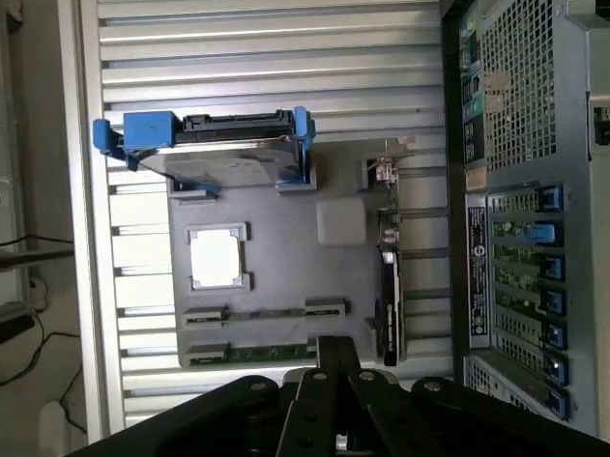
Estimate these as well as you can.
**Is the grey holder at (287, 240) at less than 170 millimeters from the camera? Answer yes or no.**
No.

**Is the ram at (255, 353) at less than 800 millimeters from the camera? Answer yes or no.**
Yes.

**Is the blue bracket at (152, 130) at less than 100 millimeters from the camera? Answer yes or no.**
No.

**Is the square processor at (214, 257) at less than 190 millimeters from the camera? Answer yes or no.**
No.

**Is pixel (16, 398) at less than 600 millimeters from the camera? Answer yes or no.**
No.

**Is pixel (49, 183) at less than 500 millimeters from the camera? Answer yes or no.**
No.

